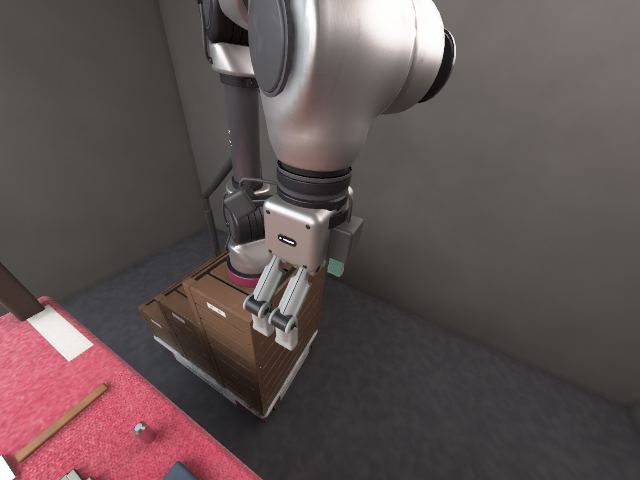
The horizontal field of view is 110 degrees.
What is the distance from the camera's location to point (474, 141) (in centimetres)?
104.6

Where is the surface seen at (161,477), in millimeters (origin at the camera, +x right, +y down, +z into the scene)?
(-287, 429, 409)

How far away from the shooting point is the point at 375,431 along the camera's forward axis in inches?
44.02

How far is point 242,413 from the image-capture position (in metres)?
1.128

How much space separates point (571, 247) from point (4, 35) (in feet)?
9.106

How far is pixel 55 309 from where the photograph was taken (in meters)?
0.652

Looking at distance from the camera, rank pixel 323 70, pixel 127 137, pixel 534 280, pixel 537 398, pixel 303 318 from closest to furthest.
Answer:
1. pixel 323 70
2. pixel 303 318
3. pixel 534 280
4. pixel 537 398
5. pixel 127 137

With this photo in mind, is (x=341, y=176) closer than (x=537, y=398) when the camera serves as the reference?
Yes

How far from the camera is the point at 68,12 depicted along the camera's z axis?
3.766 feet

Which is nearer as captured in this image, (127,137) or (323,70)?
(323,70)

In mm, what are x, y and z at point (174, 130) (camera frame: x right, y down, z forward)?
(-1149, -864, 1786)

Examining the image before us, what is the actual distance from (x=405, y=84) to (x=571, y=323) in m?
1.784

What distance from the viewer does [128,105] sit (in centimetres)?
148.3

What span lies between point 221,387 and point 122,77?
75.06 inches

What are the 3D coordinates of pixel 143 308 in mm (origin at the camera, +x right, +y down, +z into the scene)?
(-863, 335, 1106)

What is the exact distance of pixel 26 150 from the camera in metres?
1.178

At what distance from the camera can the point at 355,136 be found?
5.93 inches

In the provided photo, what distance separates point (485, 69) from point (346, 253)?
3.923 ft

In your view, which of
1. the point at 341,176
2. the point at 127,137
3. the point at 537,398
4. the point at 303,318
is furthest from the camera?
the point at 127,137

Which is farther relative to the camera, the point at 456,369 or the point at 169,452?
the point at 456,369

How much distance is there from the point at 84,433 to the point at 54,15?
1.836m

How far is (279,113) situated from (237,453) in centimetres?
139.2

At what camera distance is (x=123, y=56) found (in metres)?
1.383
